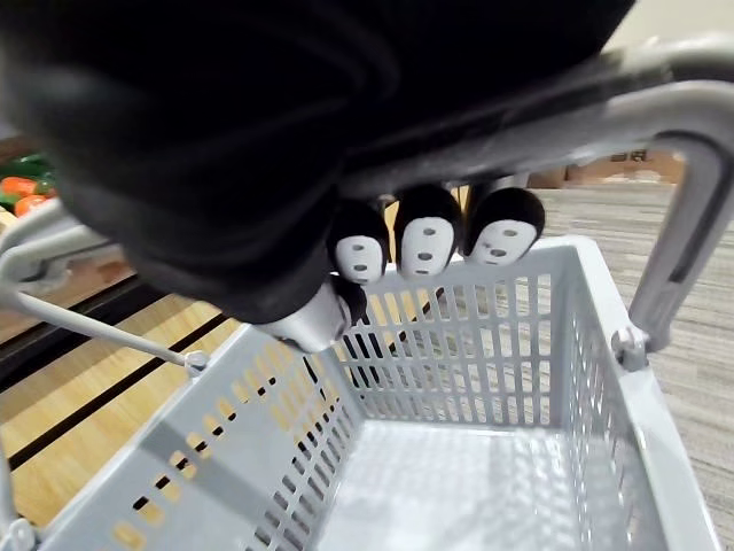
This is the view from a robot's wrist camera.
Would you say the surface at (304, 512) sits under 0.21 m away from the camera? Write 1 for yes and 0 for no. 0
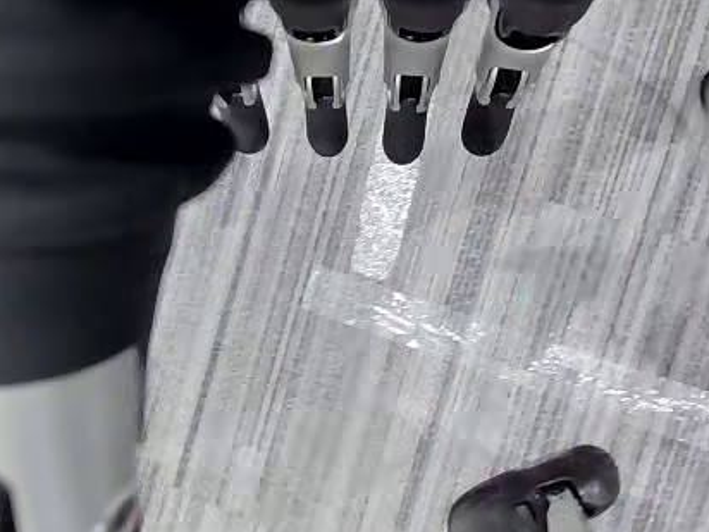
Would you say the surface at (534, 457) sits under 0.3 m away from the camera? Write 1 for yes and 0 for no. 0
